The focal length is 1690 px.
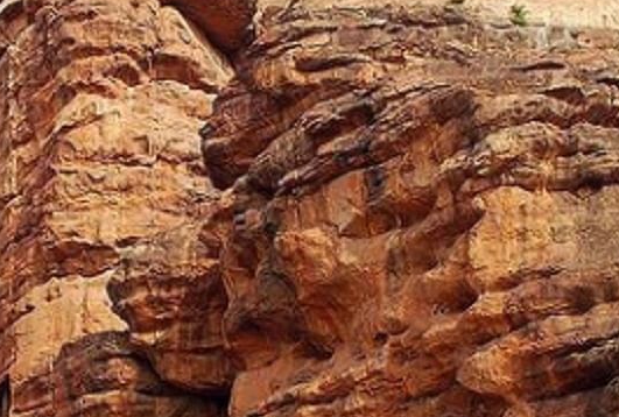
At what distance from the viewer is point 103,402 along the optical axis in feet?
127

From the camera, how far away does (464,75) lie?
33444 millimetres

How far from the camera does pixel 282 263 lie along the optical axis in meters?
34.7

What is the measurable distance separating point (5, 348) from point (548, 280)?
22899 millimetres

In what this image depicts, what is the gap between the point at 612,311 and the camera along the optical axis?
28878 mm

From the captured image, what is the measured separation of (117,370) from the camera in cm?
3889

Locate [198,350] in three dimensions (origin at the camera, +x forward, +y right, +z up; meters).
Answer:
(38.45, -2.53, -3.24)

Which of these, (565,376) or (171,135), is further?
(171,135)

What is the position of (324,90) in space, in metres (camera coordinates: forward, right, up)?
(39.85, 0.35, 2.77)

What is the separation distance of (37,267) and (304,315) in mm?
14596

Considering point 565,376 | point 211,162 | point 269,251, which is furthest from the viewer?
point 211,162

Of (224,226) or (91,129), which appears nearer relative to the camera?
(224,226)

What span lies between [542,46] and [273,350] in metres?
14.7

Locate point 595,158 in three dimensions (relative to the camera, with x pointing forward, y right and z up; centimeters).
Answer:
(3059, 508, 88)

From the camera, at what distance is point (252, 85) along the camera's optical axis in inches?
1633

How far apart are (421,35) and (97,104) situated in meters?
11.1

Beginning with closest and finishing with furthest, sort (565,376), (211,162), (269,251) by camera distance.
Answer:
(565,376) → (269,251) → (211,162)

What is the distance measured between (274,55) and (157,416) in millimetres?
9094

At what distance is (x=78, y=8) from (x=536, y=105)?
2030 cm

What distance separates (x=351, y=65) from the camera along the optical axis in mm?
39598

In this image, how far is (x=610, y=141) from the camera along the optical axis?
31066mm

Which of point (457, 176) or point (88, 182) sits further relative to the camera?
point (88, 182)

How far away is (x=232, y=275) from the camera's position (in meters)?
36.8
